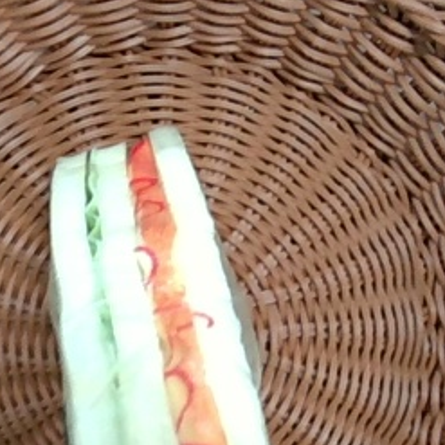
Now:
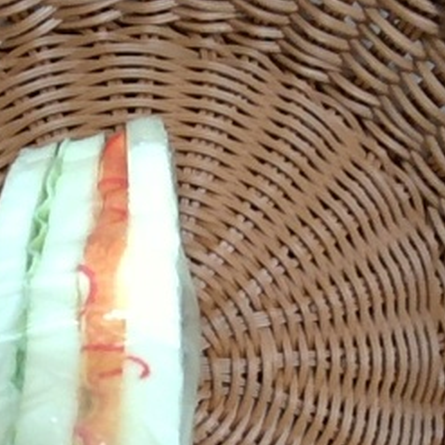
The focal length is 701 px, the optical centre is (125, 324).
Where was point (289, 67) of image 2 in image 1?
[289, 80]
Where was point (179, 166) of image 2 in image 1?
[197, 168]
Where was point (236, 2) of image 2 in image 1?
[243, 28]
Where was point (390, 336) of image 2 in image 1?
[379, 309]
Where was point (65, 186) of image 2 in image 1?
[105, 186]
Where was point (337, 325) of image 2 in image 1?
[334, 300]
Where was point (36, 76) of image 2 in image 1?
[74, 94]
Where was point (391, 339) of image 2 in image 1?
[381, 312]
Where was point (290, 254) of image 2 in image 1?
[292, 241]
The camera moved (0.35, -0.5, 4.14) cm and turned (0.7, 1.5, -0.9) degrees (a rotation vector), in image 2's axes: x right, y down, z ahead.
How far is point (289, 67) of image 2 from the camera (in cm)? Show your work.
In image 1: (289, 80)
Lens distortion: small
With the camera's turn undone = (289, 80) rotated by (-0.7, -1.5, 0.9) degrees = (273, 93)
Shift in y = 93 − 67 = 26 px
Pixels from centre = 93 − 324 = -231 px
Depth = (focal length × move down − pixels from centre × move ahead) ÷ shift = (701 × (-0.5) − (-231) × 4.14) ÷ 26 = (-350.5 − (-956.34)) ÷ 26 = 605.84 ÷ 26 = 23.3 cm
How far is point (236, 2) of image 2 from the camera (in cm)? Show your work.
In image 1: (243, 28)
Lens distortion: small
With the camera's turn undone = (243, 28) rotated by (-0.7, -1.5, 0.9) degrees = (228, 41)
Shift in y = 41 − 2 = 39 px
Pixels from centre = 41 − 324 = -283 px
Depth = (focal length × move down − pixels from centre × move ahead) ÷ shift = (701 × (-0.5) − (-283) × 4.14) ÷ 39 = (-350.5 − (-1171.62)) ÷ 39 = 821.12 ÷ 39 = 21.1 cm
